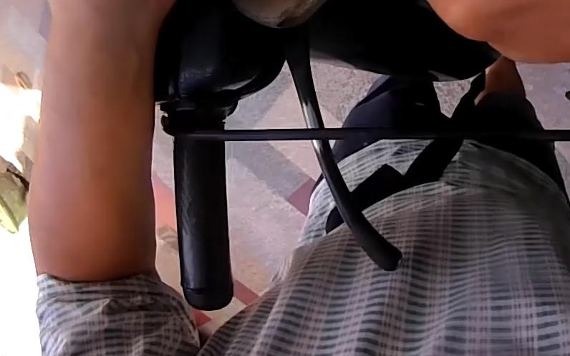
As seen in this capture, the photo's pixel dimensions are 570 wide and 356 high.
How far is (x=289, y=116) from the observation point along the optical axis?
5.286 feet

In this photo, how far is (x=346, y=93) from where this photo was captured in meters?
1.465

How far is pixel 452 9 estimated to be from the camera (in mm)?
136

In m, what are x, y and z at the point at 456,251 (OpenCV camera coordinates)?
(0.114, 0.052, 0.279)

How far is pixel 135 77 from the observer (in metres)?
0.201

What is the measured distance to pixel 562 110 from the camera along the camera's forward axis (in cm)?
113.2

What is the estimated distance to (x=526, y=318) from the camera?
8.03 inches

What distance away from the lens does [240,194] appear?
206.9 cm

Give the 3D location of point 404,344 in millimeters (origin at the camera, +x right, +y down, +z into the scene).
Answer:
(64, 93, 225)

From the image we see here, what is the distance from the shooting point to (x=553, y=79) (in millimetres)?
1143

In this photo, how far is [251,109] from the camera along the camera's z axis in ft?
5.503
